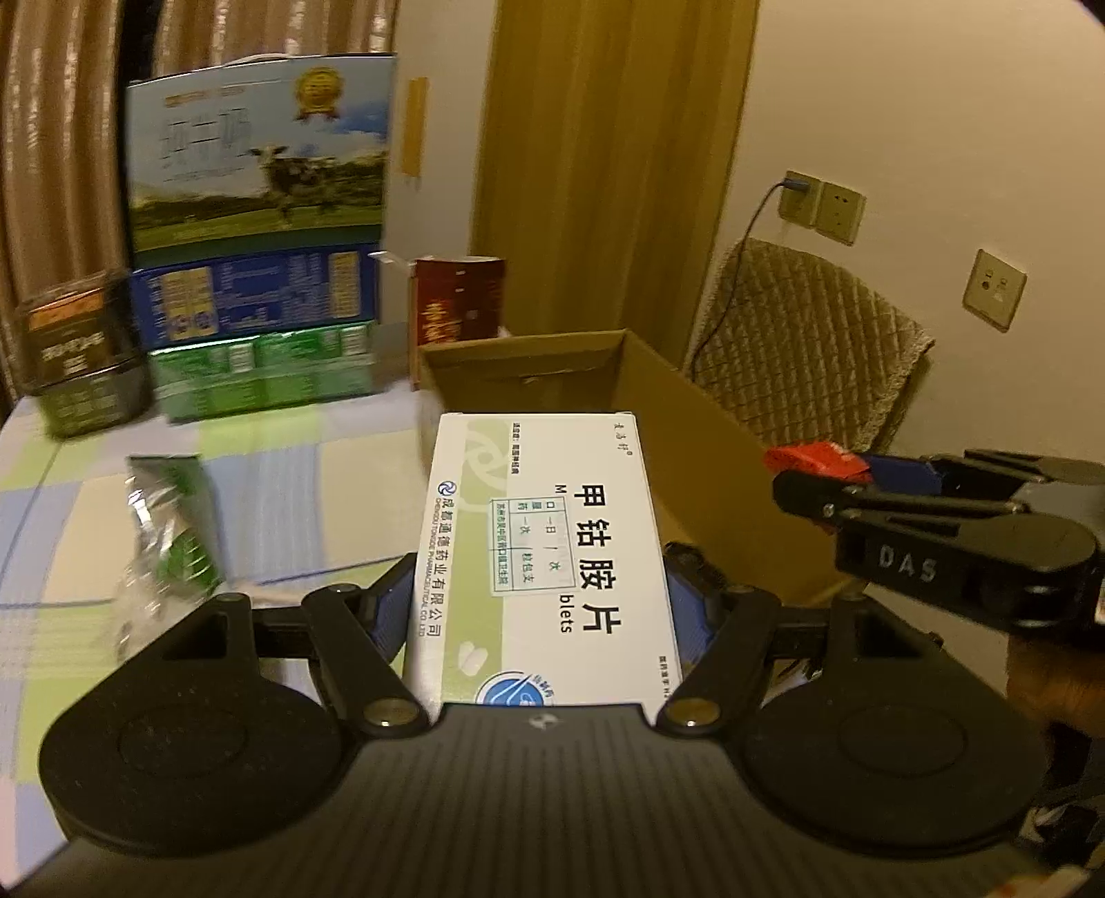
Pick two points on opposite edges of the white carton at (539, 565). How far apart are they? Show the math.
Real span ≈ 6.5 cm
Edge pixels: (418, 564), (662, 567)
Apparent span = √((662 - 418)² + (567 - 564)²) = 244 px
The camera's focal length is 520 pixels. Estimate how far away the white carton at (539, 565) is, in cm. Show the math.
Depth = focal length × real span / apparent span = 520 × 6.5 / 244 = 13.9 cm
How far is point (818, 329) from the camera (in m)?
0.70
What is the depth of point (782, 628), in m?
0.08
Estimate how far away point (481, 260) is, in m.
0.50
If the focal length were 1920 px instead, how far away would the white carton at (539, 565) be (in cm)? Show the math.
Depth = focal length × real span / apparent span = 1920 × 6.5 / 244 = 51.1 cm
